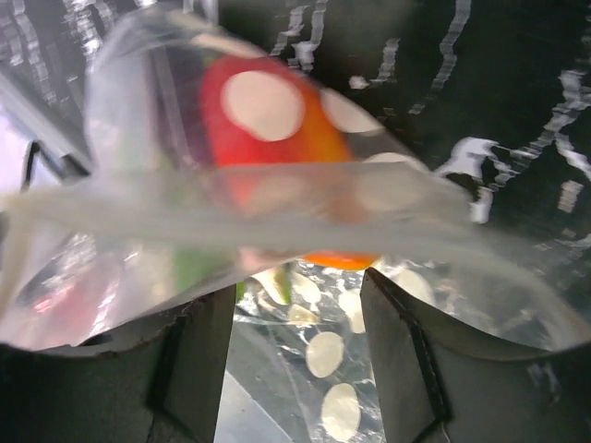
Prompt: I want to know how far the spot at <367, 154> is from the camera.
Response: 14.3 cm

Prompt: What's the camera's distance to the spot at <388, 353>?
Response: 10.3 cm

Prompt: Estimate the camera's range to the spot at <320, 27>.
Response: 15.5 cm

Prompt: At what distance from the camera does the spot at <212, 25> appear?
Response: 19.4 cm

